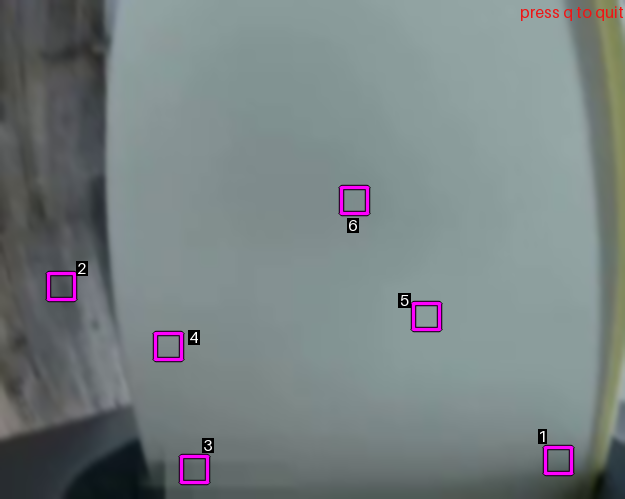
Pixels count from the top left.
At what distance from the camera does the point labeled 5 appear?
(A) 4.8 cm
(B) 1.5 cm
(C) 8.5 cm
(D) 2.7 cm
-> A
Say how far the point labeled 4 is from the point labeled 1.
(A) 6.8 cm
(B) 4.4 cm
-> A
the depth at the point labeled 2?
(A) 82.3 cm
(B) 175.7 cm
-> A
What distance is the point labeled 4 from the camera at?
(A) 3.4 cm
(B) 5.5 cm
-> B
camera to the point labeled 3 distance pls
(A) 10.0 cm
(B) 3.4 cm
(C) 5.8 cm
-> C
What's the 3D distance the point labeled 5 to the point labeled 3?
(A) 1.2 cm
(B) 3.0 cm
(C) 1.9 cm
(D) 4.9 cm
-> D
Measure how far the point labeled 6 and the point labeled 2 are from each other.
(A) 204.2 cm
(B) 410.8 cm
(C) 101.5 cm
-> C
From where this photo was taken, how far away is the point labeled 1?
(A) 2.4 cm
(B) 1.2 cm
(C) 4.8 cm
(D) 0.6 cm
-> C
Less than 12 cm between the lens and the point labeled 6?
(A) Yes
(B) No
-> A
